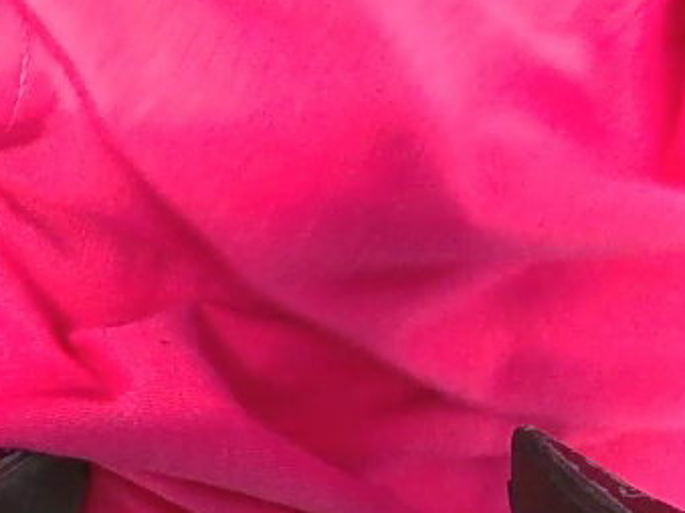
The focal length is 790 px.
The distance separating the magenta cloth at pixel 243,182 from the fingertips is 2.1 inches.
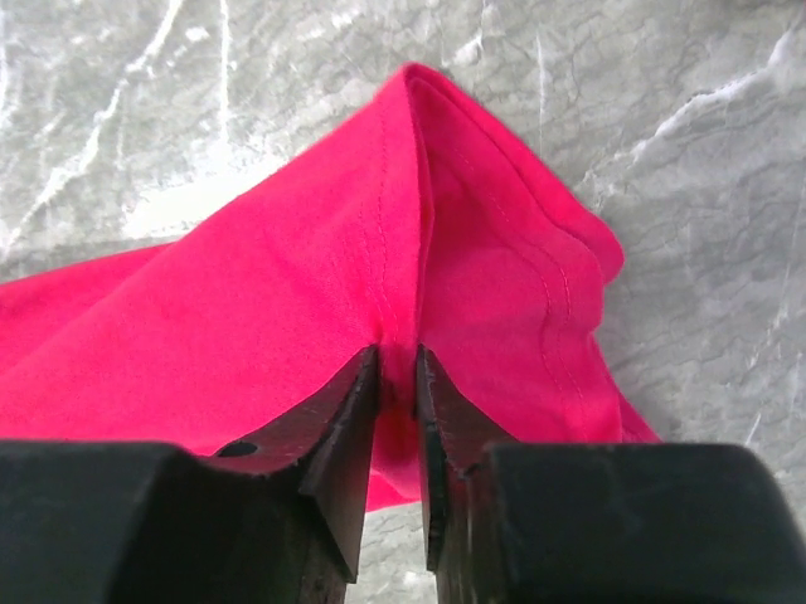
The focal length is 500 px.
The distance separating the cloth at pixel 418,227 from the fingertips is 2.1 inches.
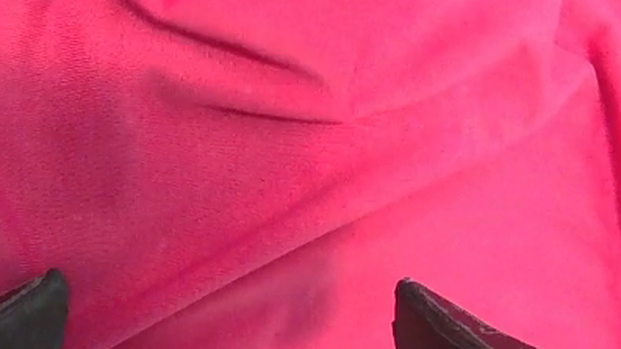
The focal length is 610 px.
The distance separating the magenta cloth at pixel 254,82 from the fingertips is 2.2 inches.
